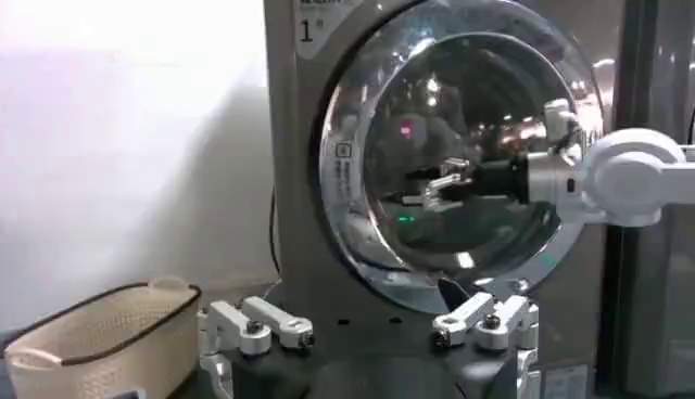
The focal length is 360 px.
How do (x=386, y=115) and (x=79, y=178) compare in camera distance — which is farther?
(x=79, y=178)

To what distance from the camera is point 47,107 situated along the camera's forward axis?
1.105 m

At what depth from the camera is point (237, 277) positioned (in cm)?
132.9

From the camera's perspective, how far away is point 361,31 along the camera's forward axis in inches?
22.11

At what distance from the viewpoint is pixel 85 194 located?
1169mm

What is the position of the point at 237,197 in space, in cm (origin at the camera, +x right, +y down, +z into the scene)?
(-39.6, -2.3, 127.7)

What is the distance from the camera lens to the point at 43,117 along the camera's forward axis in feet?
3.637

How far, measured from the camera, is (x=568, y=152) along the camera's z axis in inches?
16.87

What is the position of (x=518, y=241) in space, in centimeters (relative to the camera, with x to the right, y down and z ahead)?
(32.7, 7.1, 68.7)

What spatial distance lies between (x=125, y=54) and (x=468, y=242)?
3.834ft

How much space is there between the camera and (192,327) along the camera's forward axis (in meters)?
0.946

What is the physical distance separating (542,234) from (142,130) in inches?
47.06

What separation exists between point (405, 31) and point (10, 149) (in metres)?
1.267

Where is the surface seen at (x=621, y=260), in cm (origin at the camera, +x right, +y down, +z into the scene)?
(59.8, 12.4, 77.8)

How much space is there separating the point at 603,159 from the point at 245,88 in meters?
1.092

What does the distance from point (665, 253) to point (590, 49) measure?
453 mm

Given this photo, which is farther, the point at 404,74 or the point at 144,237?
the point at 144,237

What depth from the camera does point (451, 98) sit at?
642 millimetres

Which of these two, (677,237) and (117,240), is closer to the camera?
(677,237)

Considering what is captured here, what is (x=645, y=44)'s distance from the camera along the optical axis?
2.363ft

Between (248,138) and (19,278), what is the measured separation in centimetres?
87.9
